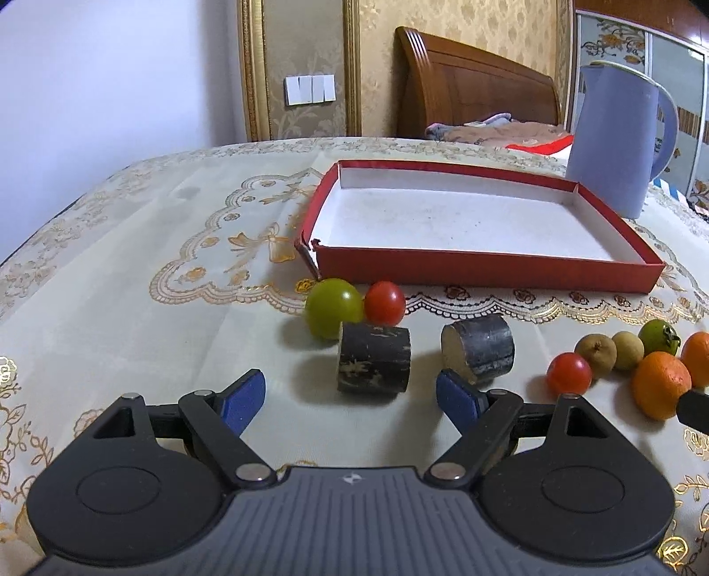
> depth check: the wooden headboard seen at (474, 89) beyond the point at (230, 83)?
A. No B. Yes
B. Yes
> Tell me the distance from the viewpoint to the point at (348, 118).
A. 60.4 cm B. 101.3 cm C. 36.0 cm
B. 101.3 cm
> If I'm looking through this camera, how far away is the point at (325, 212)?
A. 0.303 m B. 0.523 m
A. 0.303 m
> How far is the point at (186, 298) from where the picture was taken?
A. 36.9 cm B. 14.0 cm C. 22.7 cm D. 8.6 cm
C. 22.7 cm
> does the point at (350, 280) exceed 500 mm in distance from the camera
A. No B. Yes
A. No
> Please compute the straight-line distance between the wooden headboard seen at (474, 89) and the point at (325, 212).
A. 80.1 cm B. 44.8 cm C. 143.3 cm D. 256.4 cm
C. 143.3 cm
